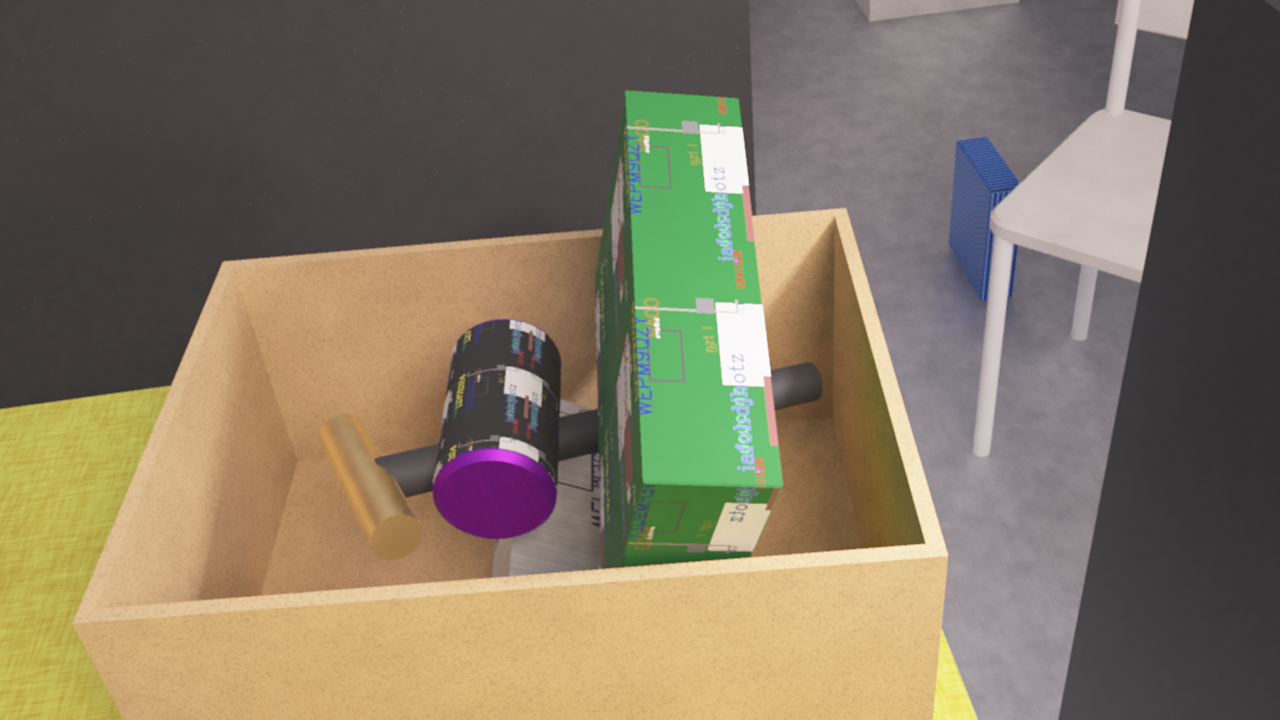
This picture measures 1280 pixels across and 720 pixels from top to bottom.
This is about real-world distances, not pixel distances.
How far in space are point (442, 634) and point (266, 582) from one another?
0.27m

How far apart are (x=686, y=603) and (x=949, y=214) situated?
227.9cm

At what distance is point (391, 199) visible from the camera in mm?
1275

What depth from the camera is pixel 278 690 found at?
622 mm

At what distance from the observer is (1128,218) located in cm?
184.4

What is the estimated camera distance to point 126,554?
63.2cm

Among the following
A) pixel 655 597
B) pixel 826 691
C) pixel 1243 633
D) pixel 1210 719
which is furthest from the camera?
pixel 1210 719

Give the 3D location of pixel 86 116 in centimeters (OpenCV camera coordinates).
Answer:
(-51.1, -22.5, 118.6)

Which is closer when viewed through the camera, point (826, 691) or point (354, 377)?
point (826, 691)

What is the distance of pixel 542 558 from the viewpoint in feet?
2.42

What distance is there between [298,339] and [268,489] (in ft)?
0.33

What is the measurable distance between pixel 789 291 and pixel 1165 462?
0.44 metres

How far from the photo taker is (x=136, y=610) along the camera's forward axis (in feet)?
1.94

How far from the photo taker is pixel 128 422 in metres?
0.98

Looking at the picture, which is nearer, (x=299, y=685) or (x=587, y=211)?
(x=299, y=685)

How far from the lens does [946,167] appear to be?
289.1cm

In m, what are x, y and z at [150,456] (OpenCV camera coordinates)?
(-0.258, 0.051, 0.678)

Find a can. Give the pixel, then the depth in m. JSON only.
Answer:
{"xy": [500, 431], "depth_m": 0.673}
